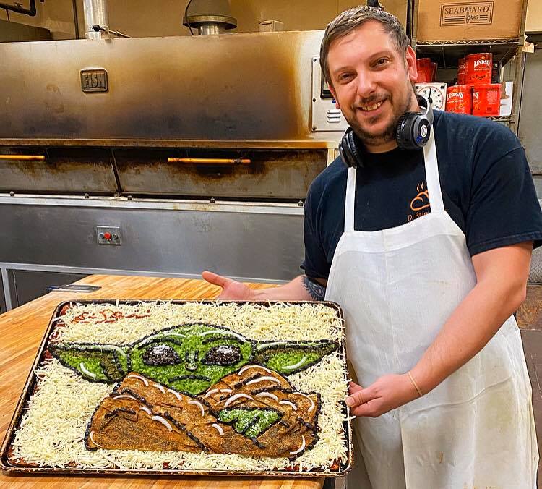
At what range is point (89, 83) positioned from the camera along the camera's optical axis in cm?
297

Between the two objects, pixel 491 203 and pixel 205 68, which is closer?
pixel 491 203

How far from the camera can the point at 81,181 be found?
3248mm

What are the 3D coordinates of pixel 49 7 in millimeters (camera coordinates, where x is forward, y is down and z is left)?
(4562, -2279, 2133)

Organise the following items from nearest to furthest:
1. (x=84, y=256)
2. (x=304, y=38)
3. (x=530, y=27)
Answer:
(x=304, y=38) → (x=84, y=256) → (x=530, y=27)

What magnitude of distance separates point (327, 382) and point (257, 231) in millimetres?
1945

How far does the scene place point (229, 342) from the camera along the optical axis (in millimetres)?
1212

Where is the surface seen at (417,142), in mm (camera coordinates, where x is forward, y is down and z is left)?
(1232, -266, -381)

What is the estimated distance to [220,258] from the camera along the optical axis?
309cm

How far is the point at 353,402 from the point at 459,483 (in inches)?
21.0

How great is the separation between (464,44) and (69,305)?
2.67 m

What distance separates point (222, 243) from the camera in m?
3.06

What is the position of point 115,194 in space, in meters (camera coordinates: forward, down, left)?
(3.24, -0.34, 1.07)

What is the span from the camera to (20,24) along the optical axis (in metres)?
4.23

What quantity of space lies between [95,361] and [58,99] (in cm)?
241

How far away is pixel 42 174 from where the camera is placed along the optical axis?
3.29m

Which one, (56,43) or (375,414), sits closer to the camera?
(375,414)

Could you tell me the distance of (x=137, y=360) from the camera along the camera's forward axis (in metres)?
1.19

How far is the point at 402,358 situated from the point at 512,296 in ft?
1.09

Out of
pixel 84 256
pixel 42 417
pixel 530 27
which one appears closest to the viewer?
pixel 42 417

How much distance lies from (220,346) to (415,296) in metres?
0.54

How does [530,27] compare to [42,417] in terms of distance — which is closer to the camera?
[42,417]

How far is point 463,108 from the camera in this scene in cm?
295
